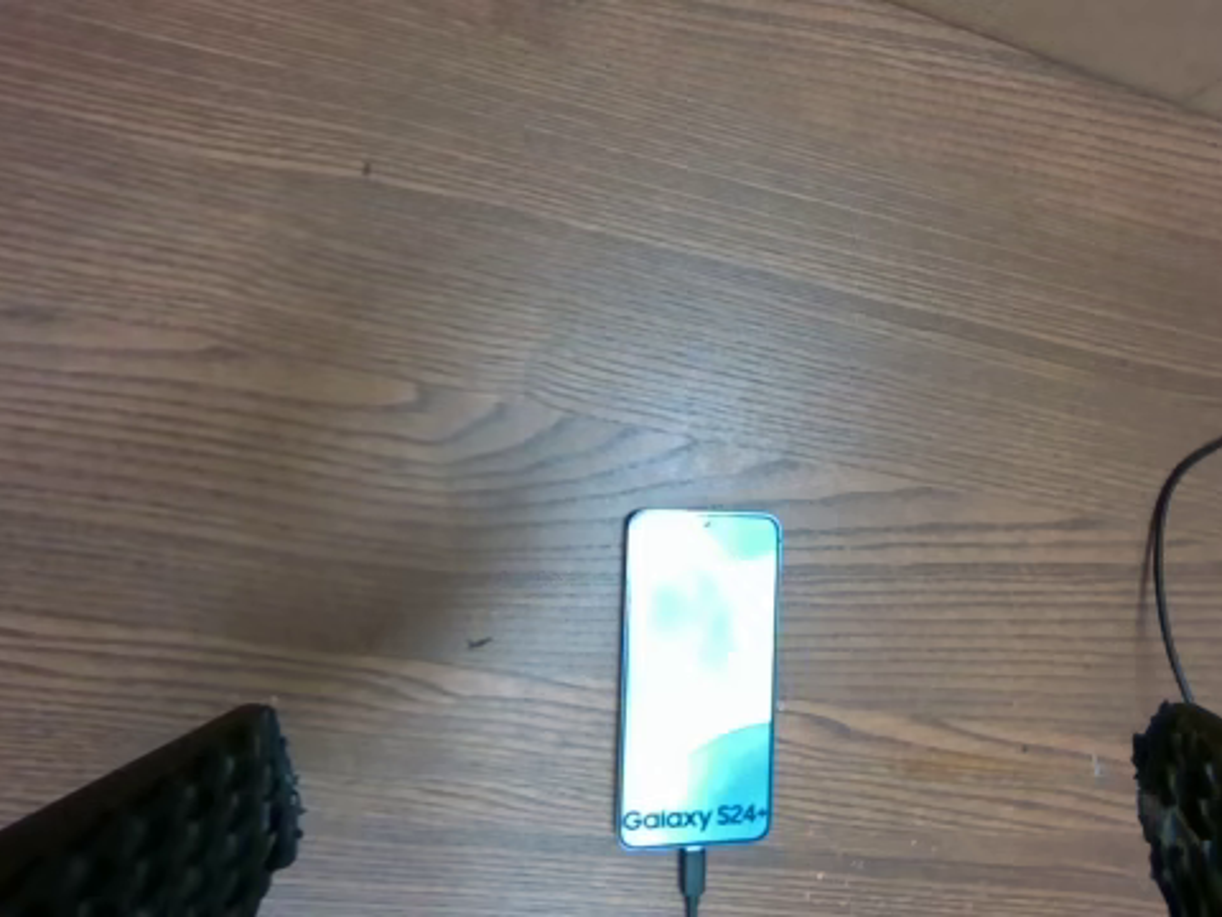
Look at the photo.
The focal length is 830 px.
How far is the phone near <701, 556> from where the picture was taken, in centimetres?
39.2 centimetres.
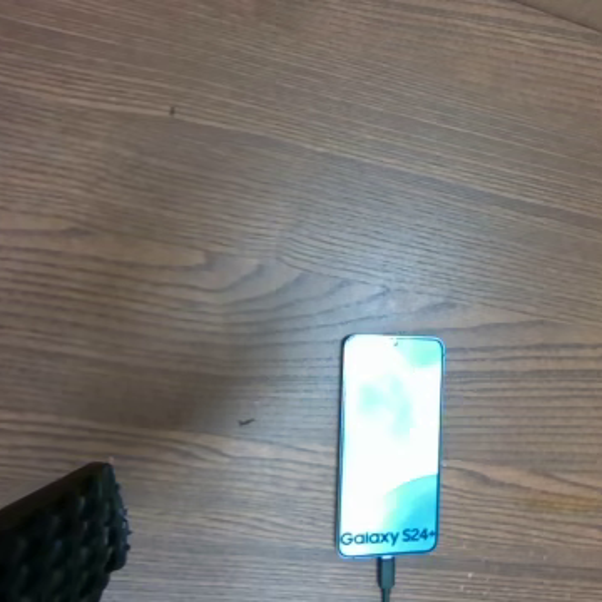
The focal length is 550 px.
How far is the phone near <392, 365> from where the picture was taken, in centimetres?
39.2 centimetres.
